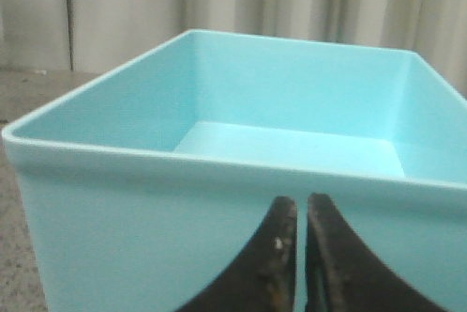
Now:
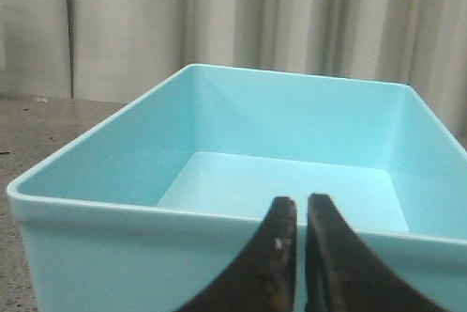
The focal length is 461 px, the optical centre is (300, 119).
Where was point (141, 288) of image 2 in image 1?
[140, 237]
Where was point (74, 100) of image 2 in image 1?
[73, 72]
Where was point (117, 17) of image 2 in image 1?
out of view
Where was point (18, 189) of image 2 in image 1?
[13, 133]
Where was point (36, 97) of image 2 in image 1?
[35, 69]
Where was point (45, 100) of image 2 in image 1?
[44, 71]
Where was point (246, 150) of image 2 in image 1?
[248, 120]
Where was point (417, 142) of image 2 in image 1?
[423, 107]
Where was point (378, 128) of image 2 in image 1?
[382, 97]
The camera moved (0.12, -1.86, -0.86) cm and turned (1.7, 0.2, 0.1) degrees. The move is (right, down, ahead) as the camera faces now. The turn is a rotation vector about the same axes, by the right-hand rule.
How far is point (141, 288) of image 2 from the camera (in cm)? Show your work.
Same point in image 1: (140, 237)
Lens distortion: small
Without the rotation = (140, 237) rotated by (-1.7, -0.2, -0.1) degrees = (137, 252)
Parallax in y = 252 - 288 = -36 px
Pixels from centre = 252 - 119 = 133 px
Depth = (focal length × move down - pixels from centre × move ahead) / parallax = (461 × (-1.86) - 133 × (-0.86)) / (-36) = (-857.46 - (-114.38)) / (-36) = -743.08 / (-36) = 20.6 cm
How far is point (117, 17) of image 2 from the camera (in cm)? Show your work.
Same point in image 1: out of view, so can't triangulate
Depth ≈ 63.5 cm
